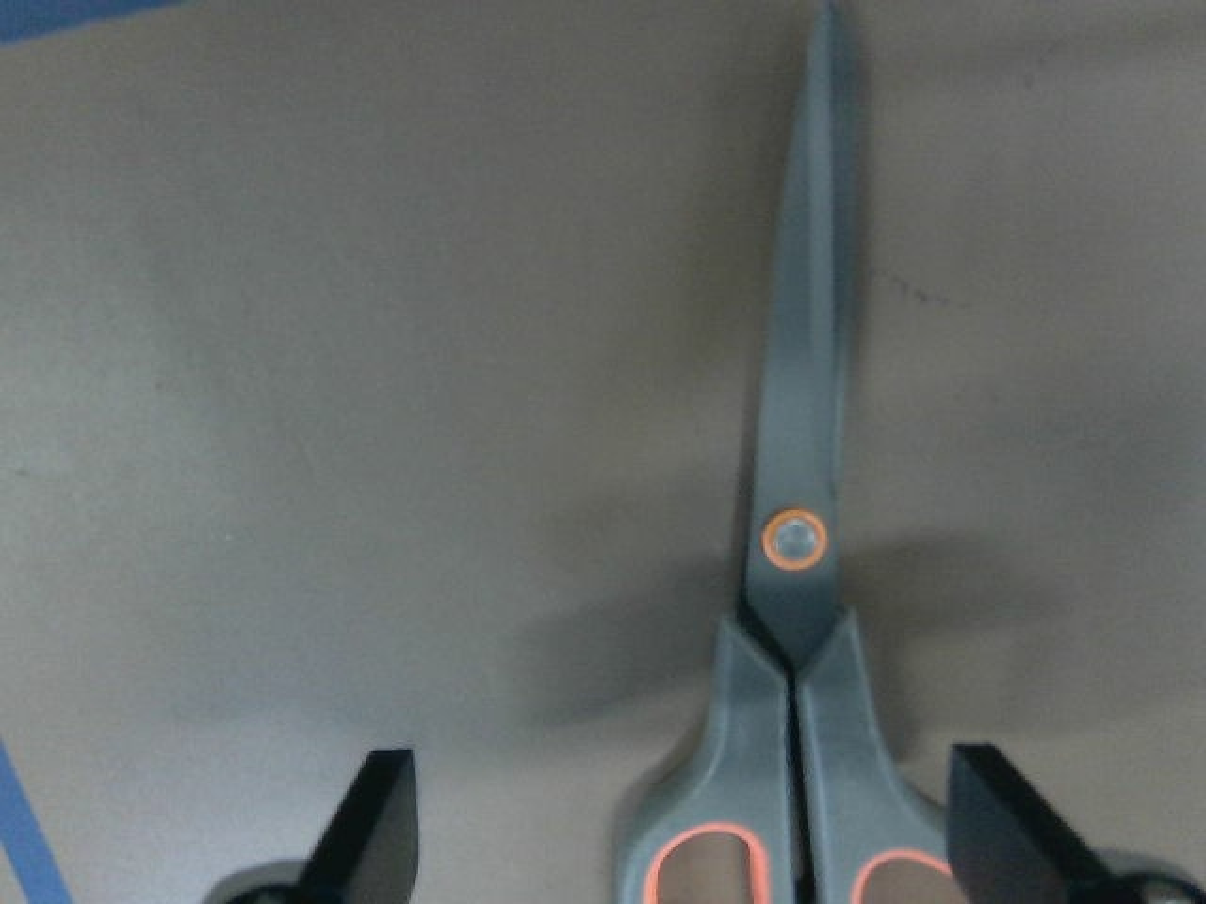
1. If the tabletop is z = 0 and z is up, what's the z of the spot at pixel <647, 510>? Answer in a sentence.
Measured up from the tabletop, the spot at pixel <647, 510> is at 0.000 m.
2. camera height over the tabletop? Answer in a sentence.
The camera is 0.144 m above the tabletop.
